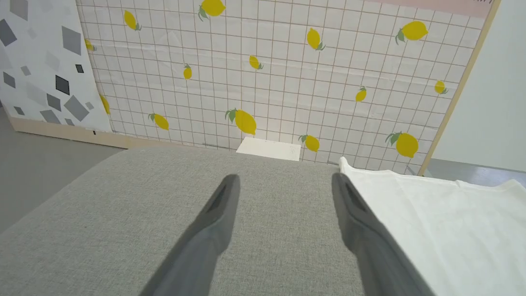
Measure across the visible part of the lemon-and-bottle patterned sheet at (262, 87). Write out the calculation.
Actual size ≈ 125.5 cm
Endpoints: (98, 87), (457, 87)
Size in pixels = 457 - 98 = 359 px
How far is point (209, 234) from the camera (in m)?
0.08
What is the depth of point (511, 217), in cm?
29.5
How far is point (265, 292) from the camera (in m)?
0.19
